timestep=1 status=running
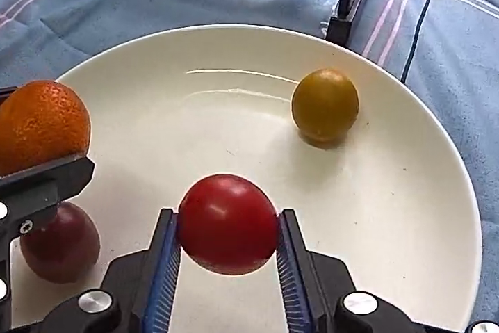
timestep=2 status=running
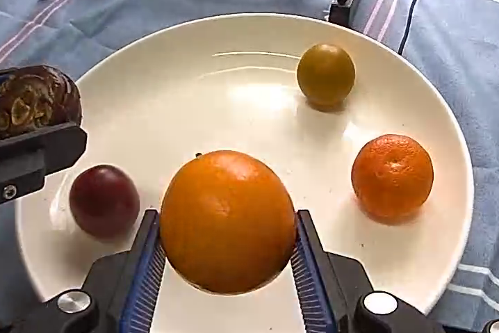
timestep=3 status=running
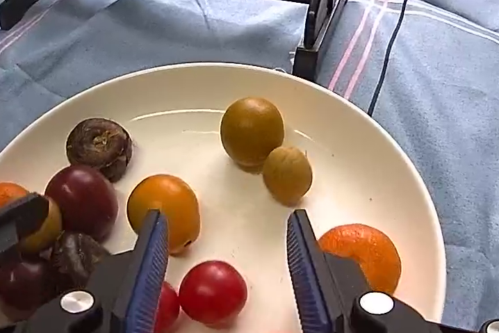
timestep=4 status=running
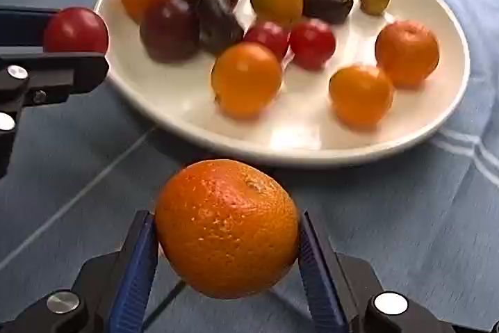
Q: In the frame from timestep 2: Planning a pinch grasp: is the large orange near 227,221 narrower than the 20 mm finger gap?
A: No
